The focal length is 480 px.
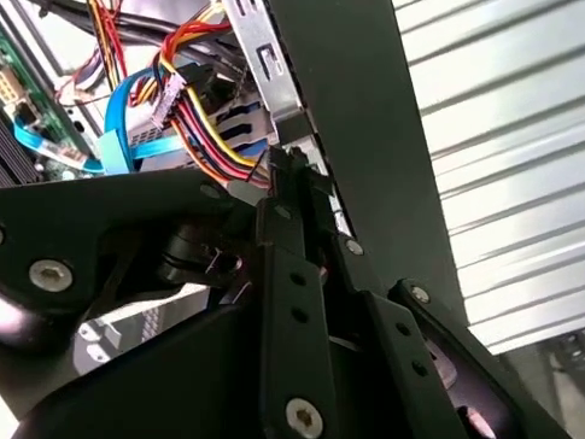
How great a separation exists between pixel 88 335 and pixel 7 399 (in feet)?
0.599

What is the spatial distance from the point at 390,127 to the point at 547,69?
249 mm

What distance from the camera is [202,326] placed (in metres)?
0.080

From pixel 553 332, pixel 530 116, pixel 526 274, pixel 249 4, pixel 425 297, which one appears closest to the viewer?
pixel 425 297

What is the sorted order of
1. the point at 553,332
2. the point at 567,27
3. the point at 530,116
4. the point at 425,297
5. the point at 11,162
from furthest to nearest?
the point at 553,332 → the point at 530,116 → the point at 567,27 → the point at 11,162 → the point at 425,297

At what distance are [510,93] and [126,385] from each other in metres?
0.371

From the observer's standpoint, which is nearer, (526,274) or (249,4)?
(249,4)

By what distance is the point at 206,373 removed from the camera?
0.236ft

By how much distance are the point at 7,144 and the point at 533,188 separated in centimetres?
41.0

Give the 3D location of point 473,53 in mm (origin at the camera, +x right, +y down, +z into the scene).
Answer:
(127, -117, 343)

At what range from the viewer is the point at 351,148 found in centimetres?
17.6

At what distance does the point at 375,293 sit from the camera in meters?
0.114

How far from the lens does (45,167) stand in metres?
0.328

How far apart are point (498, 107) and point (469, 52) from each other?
53mm

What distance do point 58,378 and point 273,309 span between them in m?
0.035

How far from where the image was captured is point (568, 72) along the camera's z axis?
0.361 meters

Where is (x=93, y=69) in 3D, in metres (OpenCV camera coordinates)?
(-0.123, -0.093, 0.284)

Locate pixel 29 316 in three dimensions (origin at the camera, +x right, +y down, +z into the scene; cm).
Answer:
(-3.6, 1.3, 6.2)

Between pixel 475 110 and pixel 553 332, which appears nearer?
pixel 475 110

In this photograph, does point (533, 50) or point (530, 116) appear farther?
point (530, 116)

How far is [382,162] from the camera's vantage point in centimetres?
18.1

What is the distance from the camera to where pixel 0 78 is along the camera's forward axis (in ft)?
0.924

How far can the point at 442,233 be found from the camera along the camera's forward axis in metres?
0.202
